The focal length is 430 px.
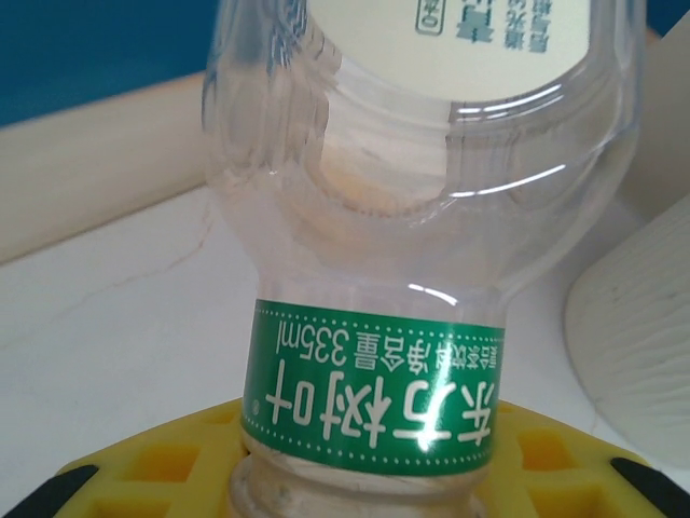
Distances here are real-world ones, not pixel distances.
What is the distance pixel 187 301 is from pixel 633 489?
14.42 inches

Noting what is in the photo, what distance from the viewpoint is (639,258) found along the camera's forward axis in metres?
0.346

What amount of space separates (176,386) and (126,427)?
4.5 centimetres

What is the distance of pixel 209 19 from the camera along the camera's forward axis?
0.971ft

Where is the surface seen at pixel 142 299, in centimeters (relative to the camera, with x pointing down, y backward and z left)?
(3.6, -36.8, 17.7)

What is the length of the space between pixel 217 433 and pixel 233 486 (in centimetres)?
1.4

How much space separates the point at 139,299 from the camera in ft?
1.205

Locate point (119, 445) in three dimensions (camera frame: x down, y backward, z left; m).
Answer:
(0.031, -0.069, 0.037)

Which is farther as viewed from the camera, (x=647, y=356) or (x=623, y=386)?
(x=623, y=386)

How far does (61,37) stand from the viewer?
25.0 cm

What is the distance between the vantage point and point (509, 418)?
0.250ft

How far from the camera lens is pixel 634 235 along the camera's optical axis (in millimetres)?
366

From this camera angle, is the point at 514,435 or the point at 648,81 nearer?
the point at 514,435

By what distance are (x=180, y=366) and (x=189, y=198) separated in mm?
167

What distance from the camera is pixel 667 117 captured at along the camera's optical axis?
0.518 m

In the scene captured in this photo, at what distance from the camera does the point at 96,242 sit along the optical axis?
38.2 cm

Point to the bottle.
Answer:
(422, 205)
